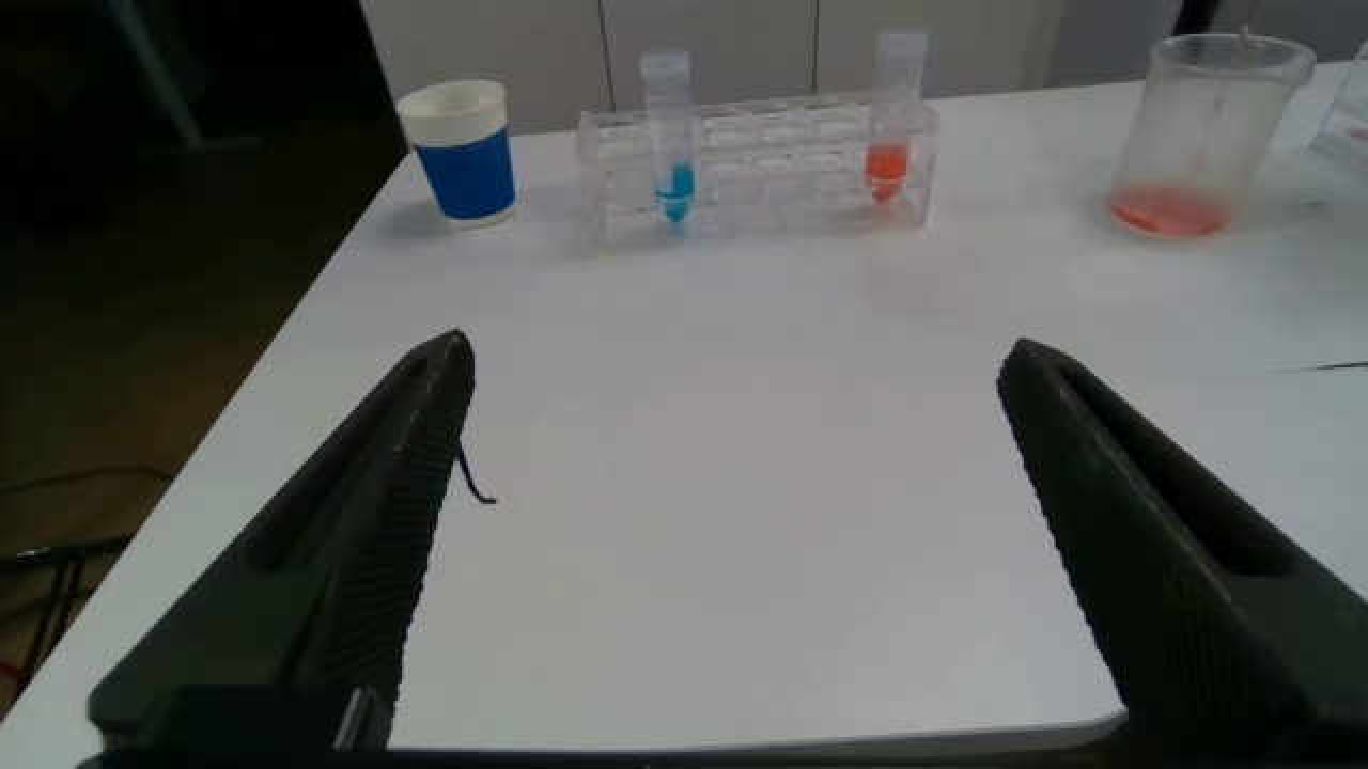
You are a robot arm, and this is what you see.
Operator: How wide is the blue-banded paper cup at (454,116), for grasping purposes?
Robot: Probably around 6.5 cm.
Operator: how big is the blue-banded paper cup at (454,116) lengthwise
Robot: Maybe 10.6 cm.
